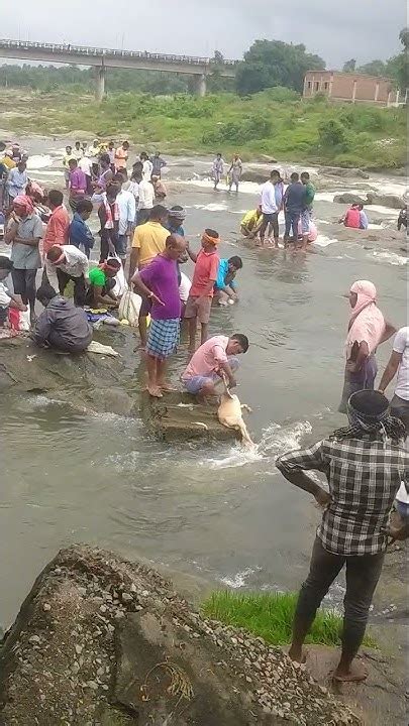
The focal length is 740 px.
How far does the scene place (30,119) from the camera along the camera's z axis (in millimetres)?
60250

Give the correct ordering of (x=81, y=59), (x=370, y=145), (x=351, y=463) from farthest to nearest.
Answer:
1. (x=81, y=59)
2. (x=370, y=145)
3. (x=351, y=463)

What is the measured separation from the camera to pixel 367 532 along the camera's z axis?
3416 millimetres

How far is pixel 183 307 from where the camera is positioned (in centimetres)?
913

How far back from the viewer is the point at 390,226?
67.5 ft

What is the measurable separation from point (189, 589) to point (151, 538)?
809 mm

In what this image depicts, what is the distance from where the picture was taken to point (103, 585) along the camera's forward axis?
300 centimetres

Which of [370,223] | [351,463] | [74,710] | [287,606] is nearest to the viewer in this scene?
[74,710]

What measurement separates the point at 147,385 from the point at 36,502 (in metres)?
2.17

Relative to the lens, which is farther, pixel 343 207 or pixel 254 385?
pixel 343 207

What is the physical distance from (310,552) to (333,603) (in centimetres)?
64

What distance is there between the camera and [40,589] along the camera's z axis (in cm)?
295

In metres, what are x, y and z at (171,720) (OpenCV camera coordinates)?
(-0.11, 1.23, 2.56)

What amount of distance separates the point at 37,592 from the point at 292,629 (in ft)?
5.22

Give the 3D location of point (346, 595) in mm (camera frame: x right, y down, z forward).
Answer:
(693, 1134, 3613)

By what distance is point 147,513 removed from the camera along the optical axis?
18.3ft

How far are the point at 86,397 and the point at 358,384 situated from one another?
2.62 meters

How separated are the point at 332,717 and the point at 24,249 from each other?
658cm

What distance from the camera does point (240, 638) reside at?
10.4ft

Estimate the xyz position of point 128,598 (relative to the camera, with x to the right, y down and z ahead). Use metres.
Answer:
(-0.30, 0.94, 2.96)

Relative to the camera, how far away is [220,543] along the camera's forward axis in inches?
210

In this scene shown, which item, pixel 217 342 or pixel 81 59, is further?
pixel 81 59

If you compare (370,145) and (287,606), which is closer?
(287,606)
